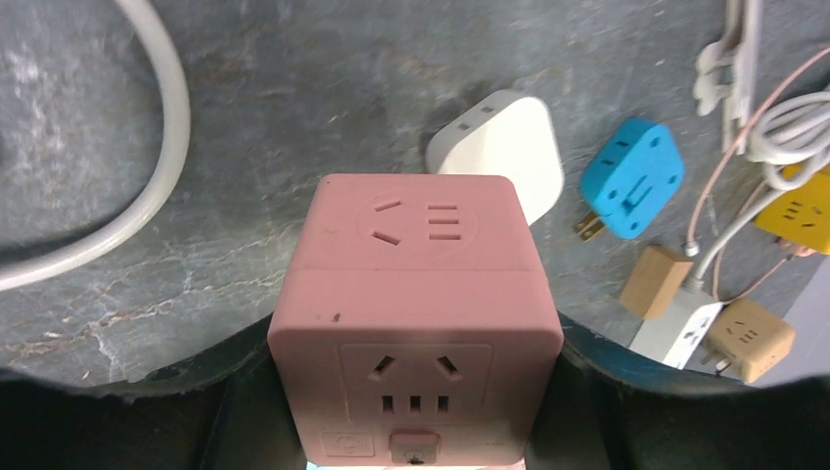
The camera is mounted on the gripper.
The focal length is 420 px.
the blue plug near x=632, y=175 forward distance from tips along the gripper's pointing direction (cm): 9
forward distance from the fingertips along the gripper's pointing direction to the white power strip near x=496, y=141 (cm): 6
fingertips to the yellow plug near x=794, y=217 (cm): 38
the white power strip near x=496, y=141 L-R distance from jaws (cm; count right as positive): 3
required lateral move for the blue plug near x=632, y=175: right
